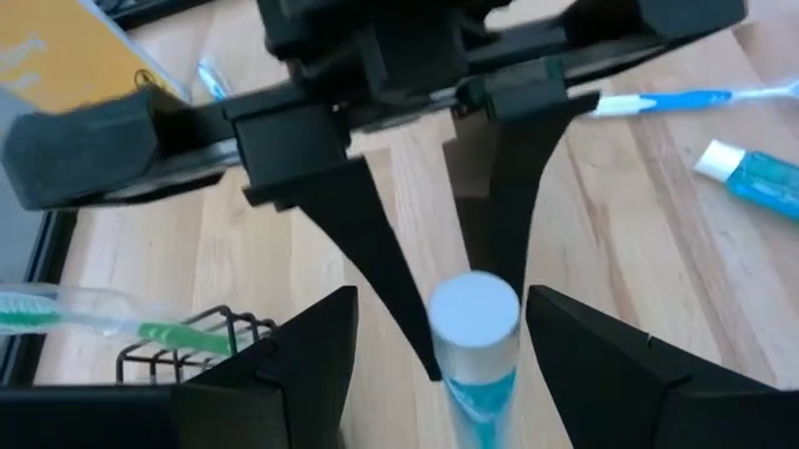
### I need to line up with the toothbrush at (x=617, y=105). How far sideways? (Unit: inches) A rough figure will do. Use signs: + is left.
-6

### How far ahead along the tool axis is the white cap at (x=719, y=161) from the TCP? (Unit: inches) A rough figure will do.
6

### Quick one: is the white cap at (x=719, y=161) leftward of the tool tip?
no

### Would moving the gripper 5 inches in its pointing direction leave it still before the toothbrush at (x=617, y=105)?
yes

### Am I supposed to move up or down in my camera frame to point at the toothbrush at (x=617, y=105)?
up

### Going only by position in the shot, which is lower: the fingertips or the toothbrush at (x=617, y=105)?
the fingertips

